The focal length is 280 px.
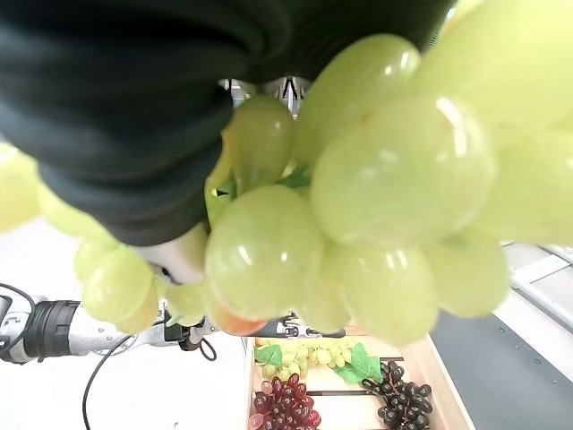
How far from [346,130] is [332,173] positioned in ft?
0.038

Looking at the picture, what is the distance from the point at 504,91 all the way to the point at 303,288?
0.066 metres

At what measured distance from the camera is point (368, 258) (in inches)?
3.05

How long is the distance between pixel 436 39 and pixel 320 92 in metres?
0.030

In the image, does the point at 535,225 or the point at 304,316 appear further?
the point at 304,316

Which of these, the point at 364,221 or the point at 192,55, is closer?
the point at 192,55

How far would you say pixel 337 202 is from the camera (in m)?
0.075

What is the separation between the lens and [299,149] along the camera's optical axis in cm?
8.8

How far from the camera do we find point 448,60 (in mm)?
65

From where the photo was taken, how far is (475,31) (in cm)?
6.1

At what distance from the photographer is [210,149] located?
64 millimetres

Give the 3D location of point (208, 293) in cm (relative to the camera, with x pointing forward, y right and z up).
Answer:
(9.8, -2.3, -2.3)

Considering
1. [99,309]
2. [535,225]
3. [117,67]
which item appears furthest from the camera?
[99,309]

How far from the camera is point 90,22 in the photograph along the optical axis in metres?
0.041

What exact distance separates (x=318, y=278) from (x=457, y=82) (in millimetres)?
60

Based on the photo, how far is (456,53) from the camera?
0.207 ft

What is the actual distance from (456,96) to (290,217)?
0.048 m

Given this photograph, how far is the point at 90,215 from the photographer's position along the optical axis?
0.199 feet

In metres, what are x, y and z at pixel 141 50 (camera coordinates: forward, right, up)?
(0.044, -0.021, 0.028)

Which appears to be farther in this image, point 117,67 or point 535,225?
point 535,225

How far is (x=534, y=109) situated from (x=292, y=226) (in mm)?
60

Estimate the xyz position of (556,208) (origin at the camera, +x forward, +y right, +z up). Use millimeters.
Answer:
(63, 63, 5)

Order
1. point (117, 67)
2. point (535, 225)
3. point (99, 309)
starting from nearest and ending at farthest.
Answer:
point (117, 67), point (535, 225), point (99, 309)
